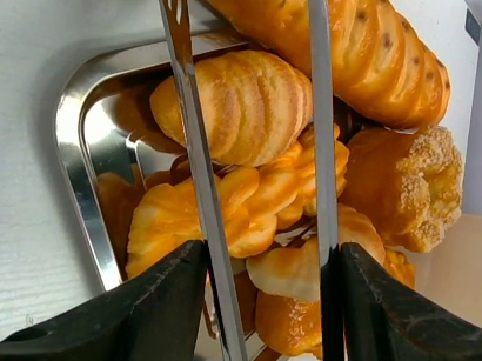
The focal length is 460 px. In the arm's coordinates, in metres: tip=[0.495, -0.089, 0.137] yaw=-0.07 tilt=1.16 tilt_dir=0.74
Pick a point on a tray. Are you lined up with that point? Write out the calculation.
Tray: at (112, 145)
Spot straight below the gripper: (70, 215)
Error right in the picture ≈ 0.026 m
Error up in the picture ≈ 0.031 m
Picture right, in the arm's axes = (cos(yaw), sin(yaw)) = (cos(-0.07), sin(-0.07)) = (0.998, -0.070)
Picture up, in the arm's axes = (-sin(yaw), cos(yaw)) = (0.070, 0.998)
Move = error right × picture right + error up × picture up = 0.026 × (0.998, -0.070) + 0.031 × (0.070, 0.998) = (0.028, 0.029) m
New position = tip + move = (0.495, -0.089) + (0.028, 0.029) = (0.523, -0.060) m
Length of the move = √(0.028² + 0.029²) = 0.040 m
Lined up (within 0.02 m)? 0.040 ≥ 0.02, so no
